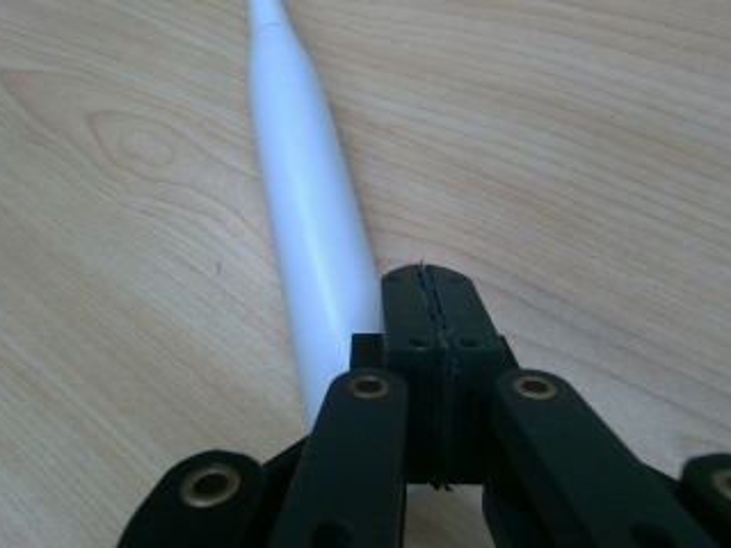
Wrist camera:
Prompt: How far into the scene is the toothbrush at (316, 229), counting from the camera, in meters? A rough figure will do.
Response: 0.14 m

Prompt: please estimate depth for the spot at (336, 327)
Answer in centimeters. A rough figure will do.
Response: 11 cm

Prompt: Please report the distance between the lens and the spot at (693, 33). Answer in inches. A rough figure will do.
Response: 6 in

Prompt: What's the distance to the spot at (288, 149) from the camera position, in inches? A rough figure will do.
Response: 6 in

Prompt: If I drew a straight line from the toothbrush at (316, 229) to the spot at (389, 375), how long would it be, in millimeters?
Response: 68 mm

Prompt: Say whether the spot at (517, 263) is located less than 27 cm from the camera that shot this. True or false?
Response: true

